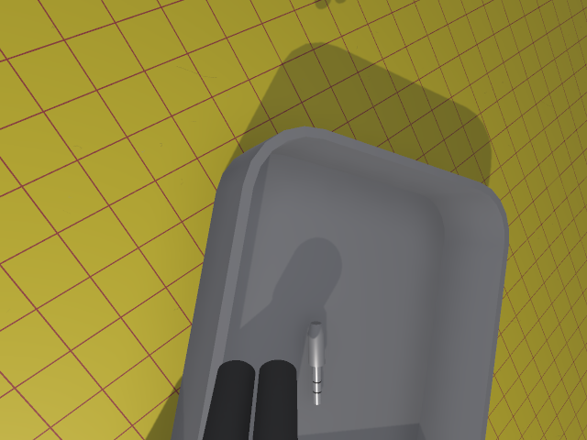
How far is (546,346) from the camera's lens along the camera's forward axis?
0.399 metres

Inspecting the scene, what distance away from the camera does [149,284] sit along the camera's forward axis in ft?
0.698

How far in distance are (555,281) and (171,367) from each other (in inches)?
16.84

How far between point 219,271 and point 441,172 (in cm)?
16.4

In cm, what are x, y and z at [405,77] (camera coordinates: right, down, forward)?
(9.8, -12.5, 30.2)

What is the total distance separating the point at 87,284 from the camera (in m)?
0.198

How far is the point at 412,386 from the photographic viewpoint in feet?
1.000

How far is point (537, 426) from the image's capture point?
1.290ft

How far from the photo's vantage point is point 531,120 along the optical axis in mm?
382

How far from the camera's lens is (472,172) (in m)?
0.341

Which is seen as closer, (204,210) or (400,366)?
(204,210)

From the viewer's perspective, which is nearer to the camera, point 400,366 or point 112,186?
point 112,186

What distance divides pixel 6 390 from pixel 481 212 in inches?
13.18

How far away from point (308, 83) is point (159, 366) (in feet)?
0.726

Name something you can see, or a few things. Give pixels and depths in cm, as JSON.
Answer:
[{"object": "bin", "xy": [359, 275], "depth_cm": 27.9}]

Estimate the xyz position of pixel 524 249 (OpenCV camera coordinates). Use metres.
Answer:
(0.252, 0.032, 0.379)

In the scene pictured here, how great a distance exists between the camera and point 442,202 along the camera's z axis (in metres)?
0.305

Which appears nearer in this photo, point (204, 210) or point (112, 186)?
point (112, 186)
